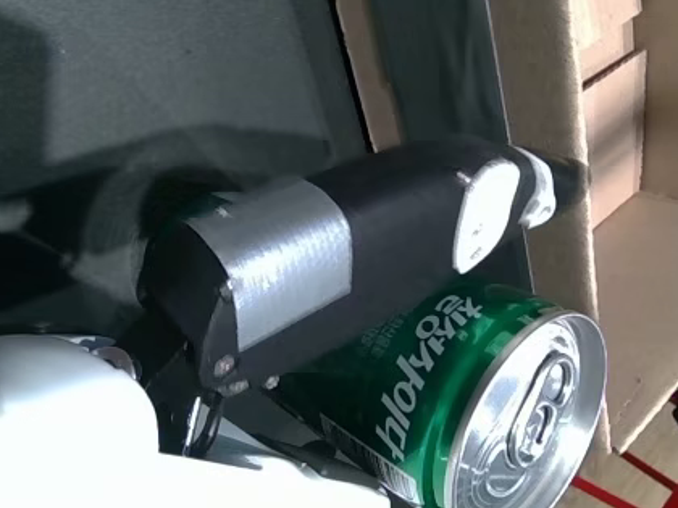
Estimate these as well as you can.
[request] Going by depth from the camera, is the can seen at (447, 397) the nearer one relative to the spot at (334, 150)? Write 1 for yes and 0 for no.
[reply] 1
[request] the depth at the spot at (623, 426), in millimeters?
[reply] 266 mm
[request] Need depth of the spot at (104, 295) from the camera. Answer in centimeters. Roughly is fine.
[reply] 20 cm
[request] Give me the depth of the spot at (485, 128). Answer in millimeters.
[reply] 201 mm
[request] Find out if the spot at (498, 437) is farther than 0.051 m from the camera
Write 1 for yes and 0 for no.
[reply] 1
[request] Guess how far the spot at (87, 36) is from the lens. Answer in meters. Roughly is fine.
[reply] 0.17 m
